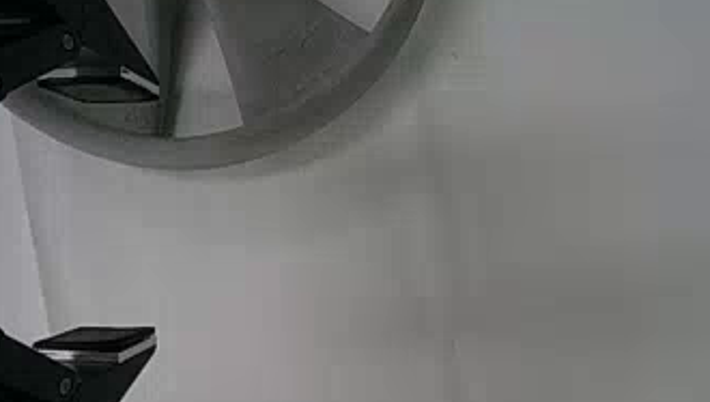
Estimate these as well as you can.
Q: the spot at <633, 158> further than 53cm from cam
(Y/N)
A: N
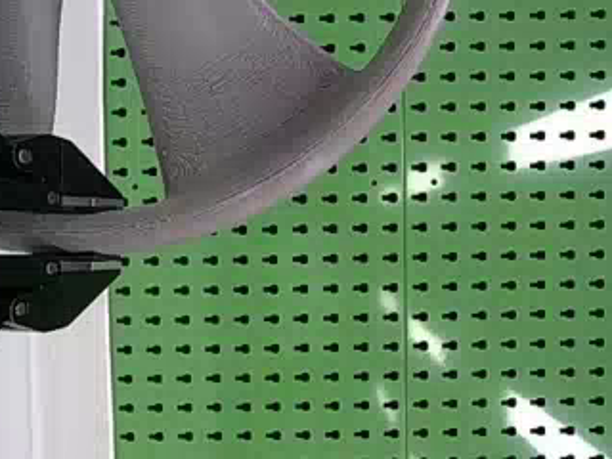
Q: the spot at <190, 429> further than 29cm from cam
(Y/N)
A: Y
